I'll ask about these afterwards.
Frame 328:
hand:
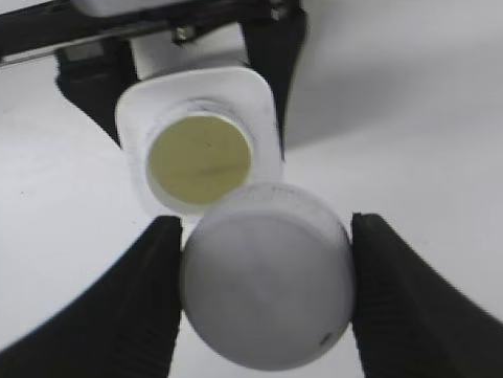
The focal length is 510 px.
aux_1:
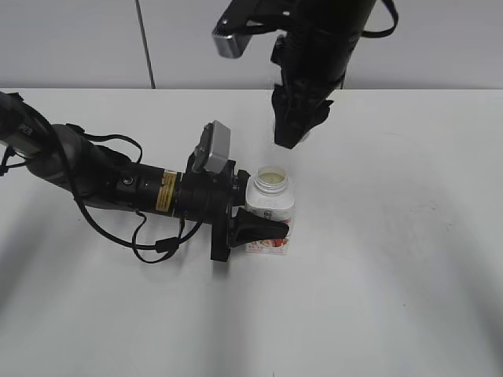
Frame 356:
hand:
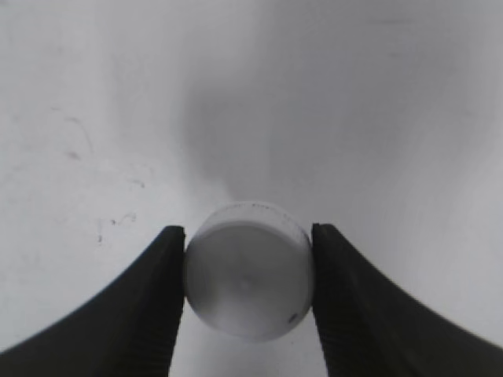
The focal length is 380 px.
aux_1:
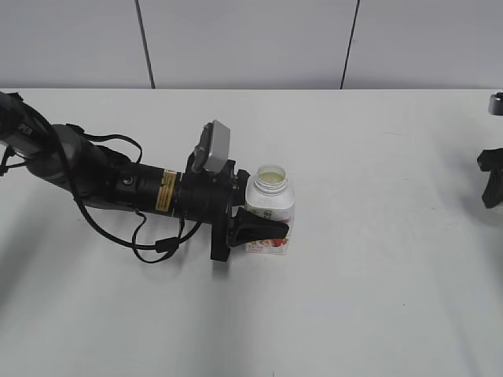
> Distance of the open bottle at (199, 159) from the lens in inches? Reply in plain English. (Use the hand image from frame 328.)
Roughly 6.4 inches.
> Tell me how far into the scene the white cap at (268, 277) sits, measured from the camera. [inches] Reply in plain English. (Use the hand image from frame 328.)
The white cap at (268, 277) sits about 4.3 inches away.
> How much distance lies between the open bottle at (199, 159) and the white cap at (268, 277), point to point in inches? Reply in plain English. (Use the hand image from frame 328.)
2.5 inches or so.
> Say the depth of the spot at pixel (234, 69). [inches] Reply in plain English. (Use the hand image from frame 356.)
About 5.7 inches from the camera.
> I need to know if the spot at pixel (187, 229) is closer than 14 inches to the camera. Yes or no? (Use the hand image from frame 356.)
Yes
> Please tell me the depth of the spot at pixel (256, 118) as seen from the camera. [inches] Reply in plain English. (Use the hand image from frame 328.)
It's 7.3 inches away.
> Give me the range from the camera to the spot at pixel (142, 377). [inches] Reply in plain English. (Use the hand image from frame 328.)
3.5 inches, roughly.
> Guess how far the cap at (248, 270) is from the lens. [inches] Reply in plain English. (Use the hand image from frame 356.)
About 4.3 inches from the camera.
